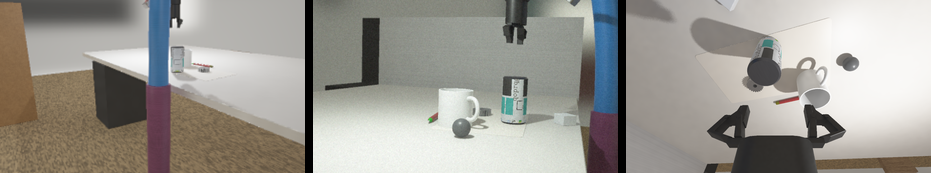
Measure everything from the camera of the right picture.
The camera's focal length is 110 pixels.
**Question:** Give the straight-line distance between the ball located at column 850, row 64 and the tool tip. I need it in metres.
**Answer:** Approx. 0.255m

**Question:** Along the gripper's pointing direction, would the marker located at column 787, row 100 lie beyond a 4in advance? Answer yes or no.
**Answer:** Yes

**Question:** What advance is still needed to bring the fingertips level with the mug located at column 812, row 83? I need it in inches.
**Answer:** Approx. 5.5in

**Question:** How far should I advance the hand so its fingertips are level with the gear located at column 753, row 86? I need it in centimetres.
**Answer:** Approx. 19.2cm

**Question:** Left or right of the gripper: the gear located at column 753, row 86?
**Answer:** Left

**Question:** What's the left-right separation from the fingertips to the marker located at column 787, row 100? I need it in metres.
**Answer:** 0.033m right

